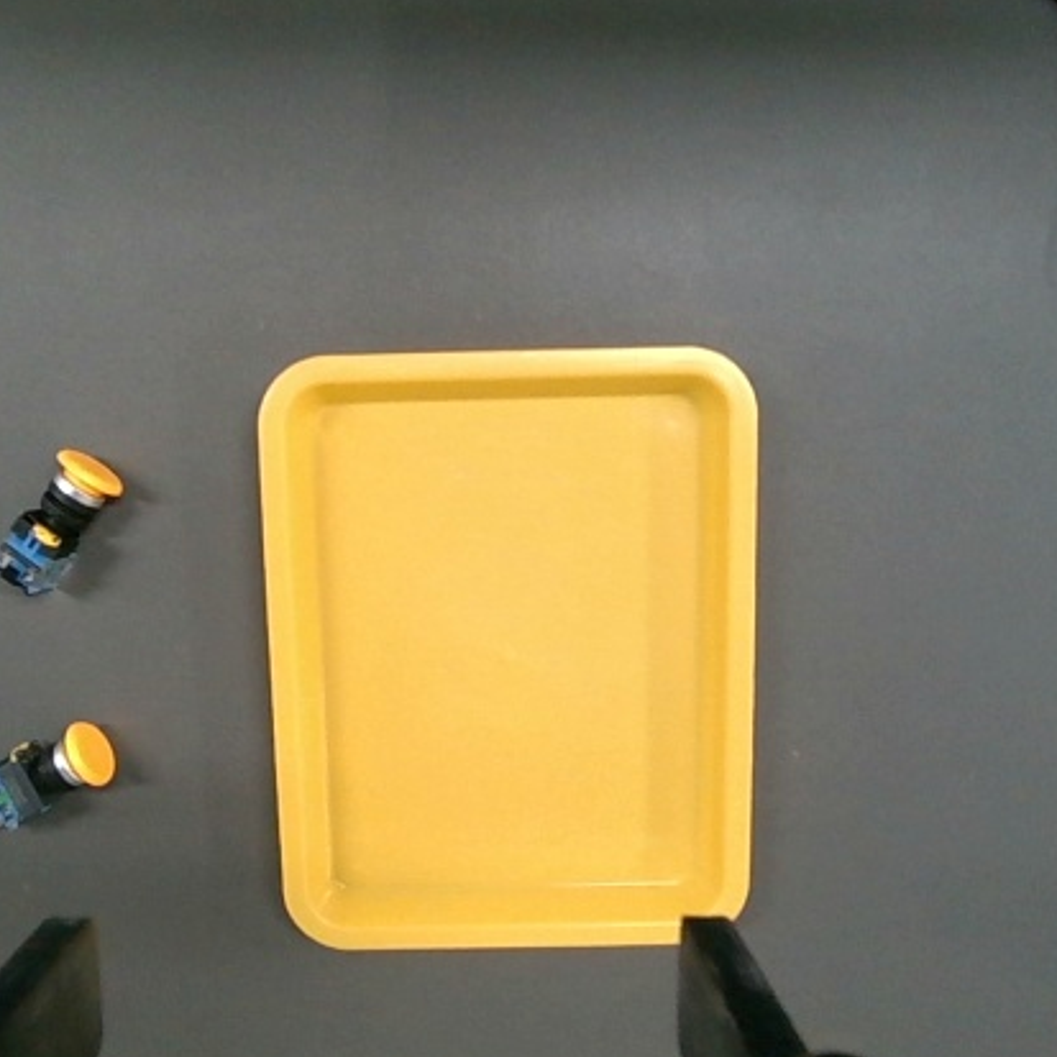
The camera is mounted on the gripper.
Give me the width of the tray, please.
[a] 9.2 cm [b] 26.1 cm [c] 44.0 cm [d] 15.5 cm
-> b
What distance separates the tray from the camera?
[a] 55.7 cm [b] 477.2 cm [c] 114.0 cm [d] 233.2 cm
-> a
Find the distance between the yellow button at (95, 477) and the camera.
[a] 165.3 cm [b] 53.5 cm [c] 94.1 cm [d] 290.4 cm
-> b
